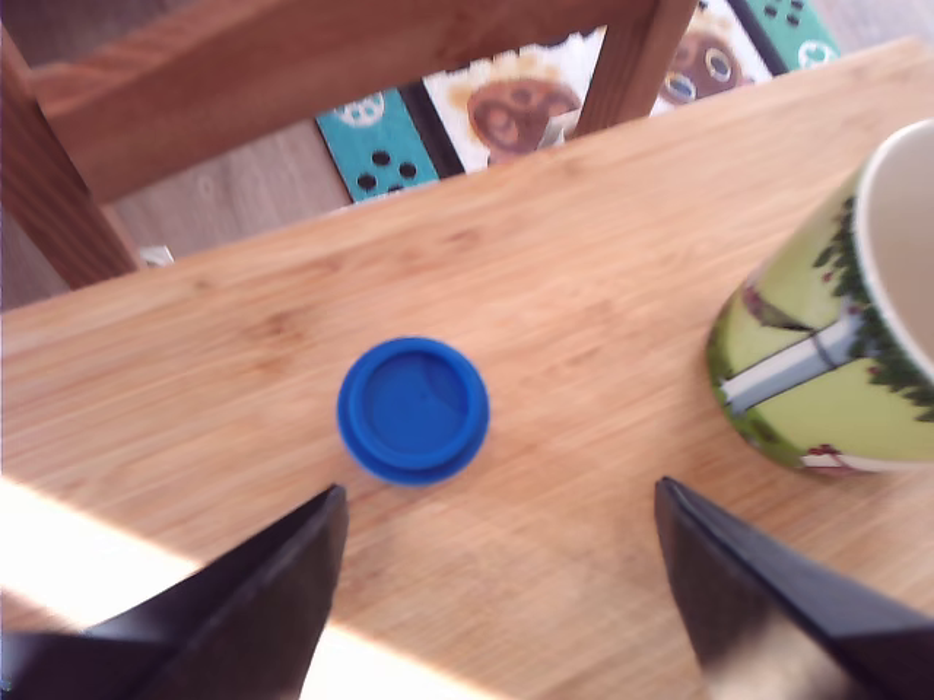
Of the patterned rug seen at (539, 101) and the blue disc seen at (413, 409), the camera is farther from the patterned rug.
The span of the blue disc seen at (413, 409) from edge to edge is 3.7 cm.
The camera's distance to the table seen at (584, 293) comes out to 22.5 cm.
